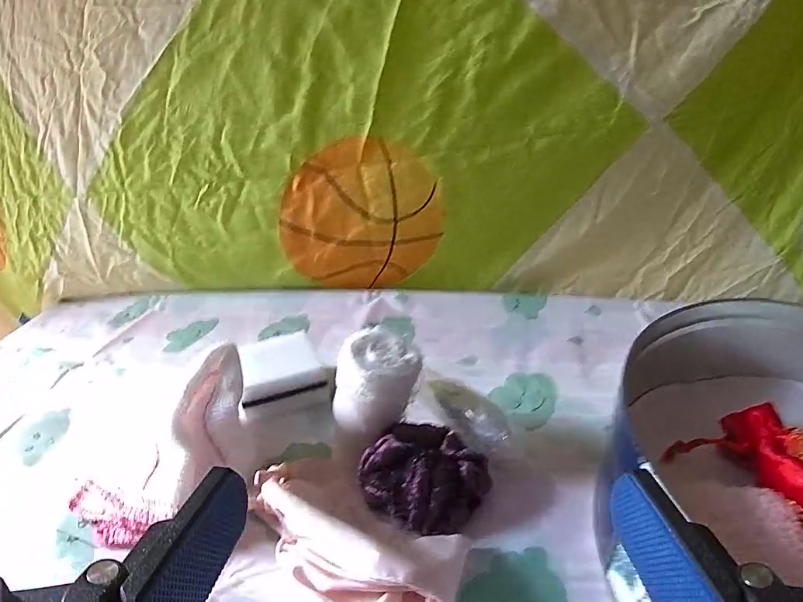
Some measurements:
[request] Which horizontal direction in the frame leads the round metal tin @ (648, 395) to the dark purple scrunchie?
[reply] left
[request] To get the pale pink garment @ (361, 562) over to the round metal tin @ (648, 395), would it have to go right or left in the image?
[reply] right
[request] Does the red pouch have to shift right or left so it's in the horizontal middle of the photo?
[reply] left
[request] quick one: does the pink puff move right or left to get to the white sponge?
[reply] left
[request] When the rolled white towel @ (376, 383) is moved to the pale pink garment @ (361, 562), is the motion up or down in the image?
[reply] down
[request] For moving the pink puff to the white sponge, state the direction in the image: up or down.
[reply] up
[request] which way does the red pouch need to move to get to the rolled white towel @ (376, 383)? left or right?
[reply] left
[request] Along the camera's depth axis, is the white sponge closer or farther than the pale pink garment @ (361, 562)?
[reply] farther
